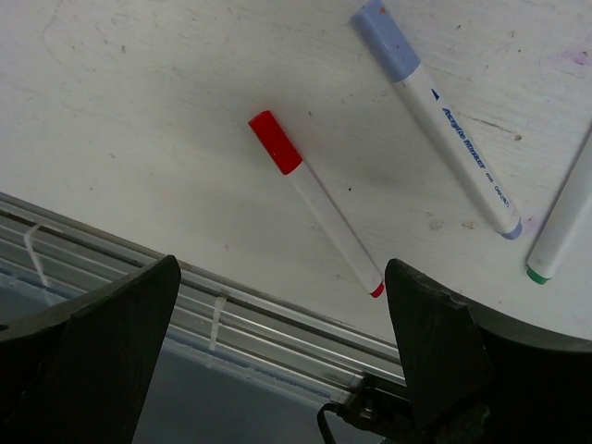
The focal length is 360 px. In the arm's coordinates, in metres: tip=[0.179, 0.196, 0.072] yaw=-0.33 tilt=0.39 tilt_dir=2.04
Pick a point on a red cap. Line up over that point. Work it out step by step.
Red cap: pixel (264, 124)
Spot straight below the gripper: (316, 198)
Error right in the picture ≈ -0.025 m
Error up in the picture ≈ 0.040 m
Picture right, in the arm's axes = (cos(yaw), sin(yaw)) = (cos(-0.33), sin(-0.33)) = (0.946, -0.324)
Picture up, in the arm's axes = (-sin(yaw), cos(yaw)) = (0.324, 0.946)
Move = error right × picture right + error up × picture up = -0.025 × (0.946, -0.324) + 0.040 × (0.324, 0.946) = (-0.011, 0.046) m
New position = tip + move = (0.179, 0.196) + (-0.011, 0.046) = (0.168, 0.242) m
Length of the move = √((-0.011)² + 0.046²) = 0.047 m
Lined up already (within 0.02 m)? 0.047 ≥ 0.02, so no
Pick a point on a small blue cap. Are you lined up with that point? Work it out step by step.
Small blue cap: pixel (373, 22)
Spot straight below the gripper: (316, 198)
Error right in the picture ≈ 0.021 m
Error up in the picture ≈ 0.084 m
Picture right, in the arm's axes = (cos(yaw), sin(yaw)) = (cos(-0.33), sin(-0.33)) = (0.946, -0.324)
Picture up, in the arm's axes = (-sin(yaw), cos(yaw)) = (0.324, 0.946)
Move = error right × picture right + error up × picture up = 0.021 × (0.946, -0.324) + 0.084 × (0.324, 0.946) = (0.047, 0.073) m
New position = tip + move = (0.179, 0.196) + (0.047, 0.073) = (0.226, 0.269) m
Length of the move = √(0.047² + 0.073²) = 0.087 m
Lined up (within 0.02 m)? 0.087 ≥ 0.02, so no
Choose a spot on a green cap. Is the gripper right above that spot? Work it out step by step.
Green cap: pixel (533, 275)
Spot straight below the gripper: (316, 198)
Error right in the picture ≈ 0.114 m
Error up in the picture ≈ -0.024 m
Picture right, in the arm's axes = (cos(yaw), sin(yaw)) = (cos(-0.33), sin(-0.33)) = (0.946, -0.324)
Picture up, in the arm's axes = (-sin(yaw), cos(yaw)) = (0.324, 0.946)
Move = error right × picture right + error up × picture up = 0.114 × (0.946, -0.324) + (-0.024) × (0.324, 0.946) = (0.100, -0.060) m
New position = tip + move = (0.179, 0.196) + (0.100, -0.060) = (0.279, 0.136) m
Length of the move = √(0.100² + (-0.060)²) = 0.117 m
Lined up (within 0.02 m)? 0.117 ≥ 0.02, so no
